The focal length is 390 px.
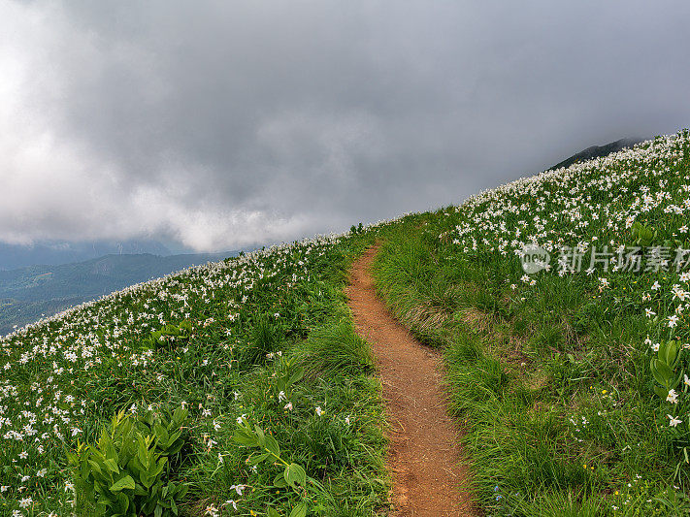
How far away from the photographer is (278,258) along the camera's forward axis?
1413 cm

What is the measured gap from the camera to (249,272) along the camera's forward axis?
12.6 metres

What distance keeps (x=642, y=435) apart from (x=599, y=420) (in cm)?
41

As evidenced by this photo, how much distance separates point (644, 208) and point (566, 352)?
4.70 m

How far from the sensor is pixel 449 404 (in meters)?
5.87

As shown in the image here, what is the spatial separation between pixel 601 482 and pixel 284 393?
12.7 feet

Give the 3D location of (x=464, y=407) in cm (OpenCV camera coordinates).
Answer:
(178, 222, 580)

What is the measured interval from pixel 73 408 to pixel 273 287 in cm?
492

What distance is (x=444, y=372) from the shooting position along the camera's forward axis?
675cm

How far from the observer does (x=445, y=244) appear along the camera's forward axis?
11.3 meters

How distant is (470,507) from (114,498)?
12.9 feet

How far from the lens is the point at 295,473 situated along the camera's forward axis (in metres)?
4.10

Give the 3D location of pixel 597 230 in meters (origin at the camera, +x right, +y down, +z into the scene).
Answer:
(5.36, -0.59, 8.26)

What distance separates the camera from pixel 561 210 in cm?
1042

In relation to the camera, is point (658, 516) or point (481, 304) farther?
point (481, 304)

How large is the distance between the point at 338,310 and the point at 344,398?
330cm

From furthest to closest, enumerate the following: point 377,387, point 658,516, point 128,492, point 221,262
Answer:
1. point 221,262
2. point 377,387
3. point 128,492
4. point 658,516

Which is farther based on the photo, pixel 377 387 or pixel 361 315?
pixel 361 315

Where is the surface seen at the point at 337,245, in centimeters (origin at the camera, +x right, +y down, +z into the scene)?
(-29, -47, 1489)

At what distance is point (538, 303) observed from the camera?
6.97 meters

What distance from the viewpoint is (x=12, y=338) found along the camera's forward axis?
16.1m

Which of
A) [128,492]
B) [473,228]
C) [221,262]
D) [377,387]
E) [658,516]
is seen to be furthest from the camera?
[221,262]

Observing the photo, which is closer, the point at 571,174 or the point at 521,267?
the point at 521,267
